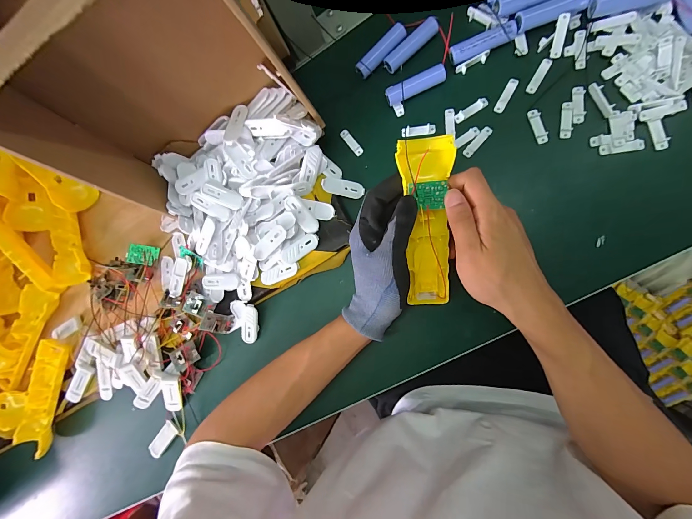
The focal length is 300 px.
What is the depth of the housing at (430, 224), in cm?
28.6
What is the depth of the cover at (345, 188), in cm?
34.5
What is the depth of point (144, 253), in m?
0.390
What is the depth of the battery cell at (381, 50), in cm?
33.4
